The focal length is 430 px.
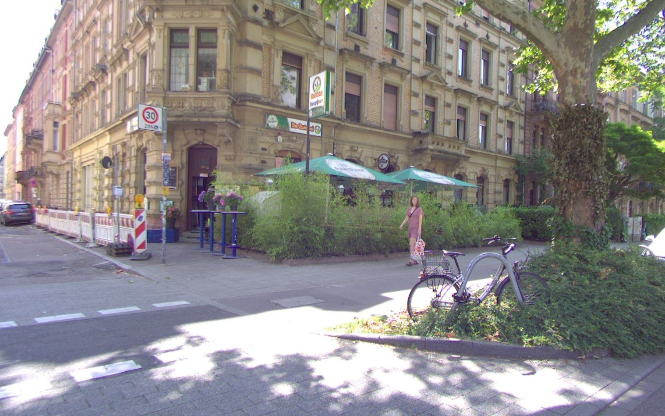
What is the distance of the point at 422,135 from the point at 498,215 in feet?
21.3

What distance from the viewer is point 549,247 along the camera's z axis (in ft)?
22.5

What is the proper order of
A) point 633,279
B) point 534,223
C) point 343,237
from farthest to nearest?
1. point 534,223
2. point 343,237
3. point 633,279

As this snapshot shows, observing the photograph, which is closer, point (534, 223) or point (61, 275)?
point (61, 275)

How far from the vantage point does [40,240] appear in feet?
58.1

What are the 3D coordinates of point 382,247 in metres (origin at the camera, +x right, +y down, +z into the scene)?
(1.46, 1.11, 12.60)

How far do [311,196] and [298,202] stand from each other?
38 centimetres

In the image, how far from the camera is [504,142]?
91.9 feet

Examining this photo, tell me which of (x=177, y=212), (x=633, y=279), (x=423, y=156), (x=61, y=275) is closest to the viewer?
(x=633, y=279)

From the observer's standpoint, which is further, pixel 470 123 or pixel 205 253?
pixel 470 123

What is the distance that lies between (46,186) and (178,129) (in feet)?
111

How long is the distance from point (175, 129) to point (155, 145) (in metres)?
0.96

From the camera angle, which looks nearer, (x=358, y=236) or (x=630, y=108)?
(x=358, y=236)

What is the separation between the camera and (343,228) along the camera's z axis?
11.7 meters

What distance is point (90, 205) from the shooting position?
26.7 m

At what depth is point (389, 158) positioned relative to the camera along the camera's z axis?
19.9 metres

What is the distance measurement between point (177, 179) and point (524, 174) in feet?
75.7

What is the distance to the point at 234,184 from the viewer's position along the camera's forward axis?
15.6 meters

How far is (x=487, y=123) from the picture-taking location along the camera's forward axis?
89.2ft

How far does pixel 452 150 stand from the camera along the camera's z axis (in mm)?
22691

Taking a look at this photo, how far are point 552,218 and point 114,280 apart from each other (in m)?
8.16

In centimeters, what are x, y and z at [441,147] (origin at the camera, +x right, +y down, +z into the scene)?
(557, -295, 2205)

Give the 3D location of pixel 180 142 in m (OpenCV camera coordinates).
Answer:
(-5.65, -2.33, 16.34)
